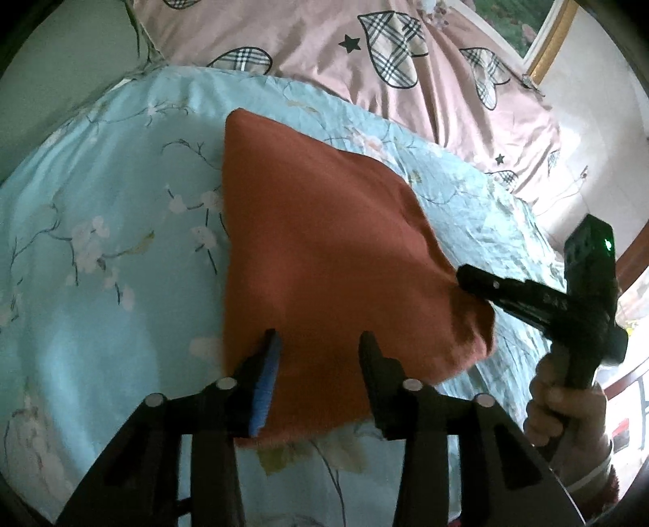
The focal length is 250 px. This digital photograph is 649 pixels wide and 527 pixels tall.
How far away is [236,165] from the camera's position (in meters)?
0.189

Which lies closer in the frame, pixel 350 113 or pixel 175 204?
pixel 175 204

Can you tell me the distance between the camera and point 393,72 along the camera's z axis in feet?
1.345

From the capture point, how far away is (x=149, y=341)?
124 millimetres

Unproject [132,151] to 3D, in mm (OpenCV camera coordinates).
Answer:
(-216, -140, 204)

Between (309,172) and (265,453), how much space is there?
8.76 inches

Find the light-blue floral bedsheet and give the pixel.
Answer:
(101, 211)

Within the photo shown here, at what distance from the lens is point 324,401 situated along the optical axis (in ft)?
0.421

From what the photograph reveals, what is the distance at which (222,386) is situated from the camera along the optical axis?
2.96 inches

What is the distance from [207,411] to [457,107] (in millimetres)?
754

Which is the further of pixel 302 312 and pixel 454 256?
pixel 454 256

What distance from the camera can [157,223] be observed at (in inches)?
6.87

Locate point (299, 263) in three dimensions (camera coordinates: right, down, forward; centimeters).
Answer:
(-1.3, -0.6, 16.5)

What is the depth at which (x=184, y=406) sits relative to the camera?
6.7 cm

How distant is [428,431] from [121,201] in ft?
0.862

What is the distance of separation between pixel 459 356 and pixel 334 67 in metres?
0.566

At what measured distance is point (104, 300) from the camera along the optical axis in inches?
4.78

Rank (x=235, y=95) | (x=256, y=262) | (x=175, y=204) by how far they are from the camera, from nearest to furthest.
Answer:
(x=256, y=262), (x=175, y=204), (x=235, y=95)
